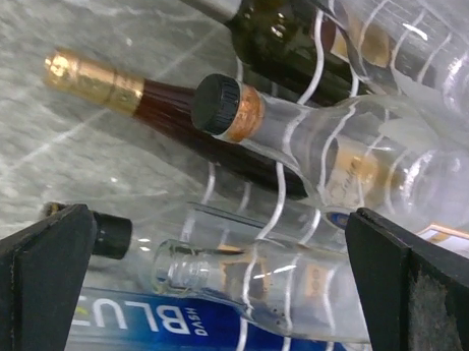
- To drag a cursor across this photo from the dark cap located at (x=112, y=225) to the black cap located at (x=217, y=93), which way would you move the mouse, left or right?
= right
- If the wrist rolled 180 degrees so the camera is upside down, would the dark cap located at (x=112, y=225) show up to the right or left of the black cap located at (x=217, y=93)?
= right
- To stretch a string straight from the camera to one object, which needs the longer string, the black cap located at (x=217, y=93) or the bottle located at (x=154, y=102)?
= the bottle
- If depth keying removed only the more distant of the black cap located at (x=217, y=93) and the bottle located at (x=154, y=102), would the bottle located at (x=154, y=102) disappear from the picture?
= yes
